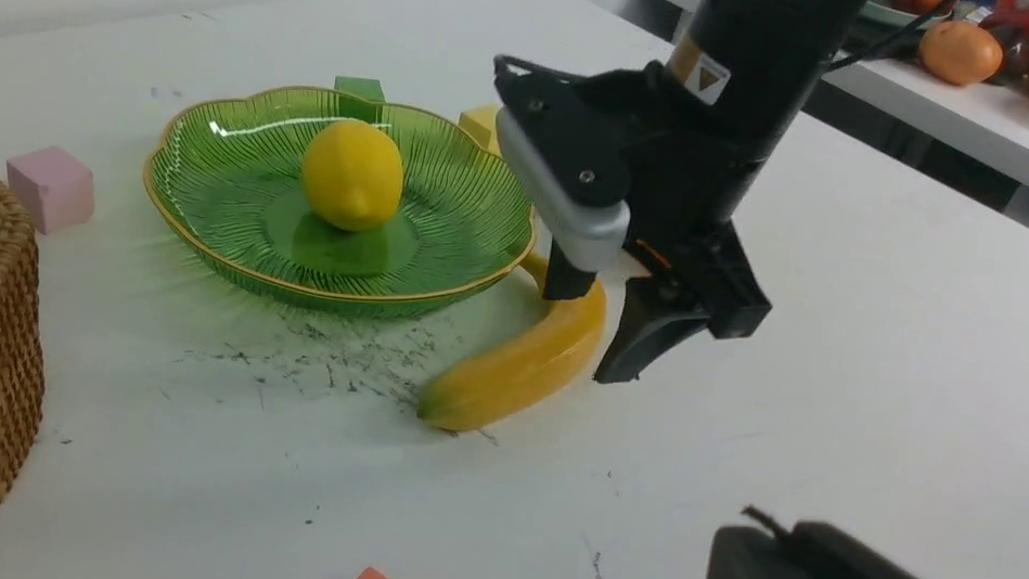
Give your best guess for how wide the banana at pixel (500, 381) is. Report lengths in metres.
The true width of the banana at pixel (500, 381) is 0.037 m.
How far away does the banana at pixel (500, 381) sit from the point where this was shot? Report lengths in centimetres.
The distance from the camera to the banana at pixel (500, 381) is 51.1 cm.
